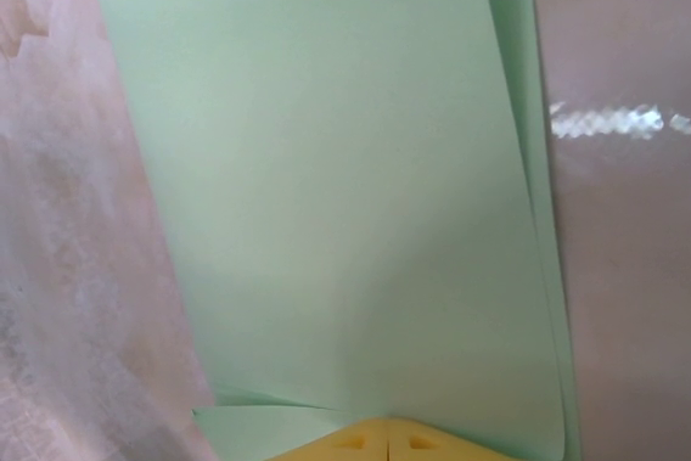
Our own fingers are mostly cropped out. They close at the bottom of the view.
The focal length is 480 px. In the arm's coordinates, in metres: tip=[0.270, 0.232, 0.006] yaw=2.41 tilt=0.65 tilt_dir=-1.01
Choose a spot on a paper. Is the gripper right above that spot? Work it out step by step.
Paper: pixel (320, 107)
Spot straight below the gripper: (393, 440)
Gap right in the picture ≈ -0.012 m
Gap up in the picture ≈ 0.062 m
Picture right, in the arm's axes = (cos(yaw), sin(yaw)) = (cos(2.41), sin(2.41)) = (-0.744, 0.668)
Picture up, in the arm's axes = (-sin(yaw), cos(yaw)) = (-0.668, -0.744)
Move = gap right × picture right + gap up × picture up = -0.012 × (-0.744, 0.668) + 0.062 × (-0.668, -0.744) = (-0.032, -0.054) m
Goal = tip + move = (0.270, 0.232) + (-0.032, -0.054) = (0.238, 0.178) m
Distance to move = √((-0.032)² + (-0.054)²) = 0.063 m
Lined up (within 0.02 m)? 0.063 ≥ 0.02, so no
